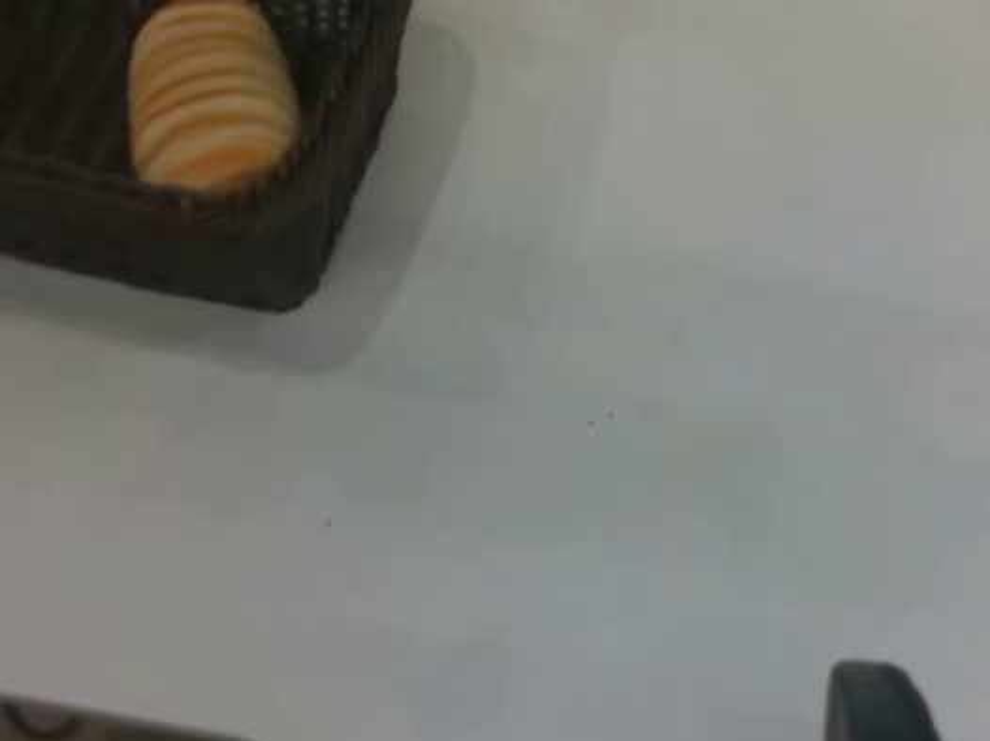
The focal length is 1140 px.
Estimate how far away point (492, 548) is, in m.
0.448
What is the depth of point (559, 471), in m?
0.462
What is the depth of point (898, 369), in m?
0.485
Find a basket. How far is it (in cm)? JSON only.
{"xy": [245, 236], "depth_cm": 40.2}
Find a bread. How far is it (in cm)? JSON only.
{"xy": [211, 94], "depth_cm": 44.1}
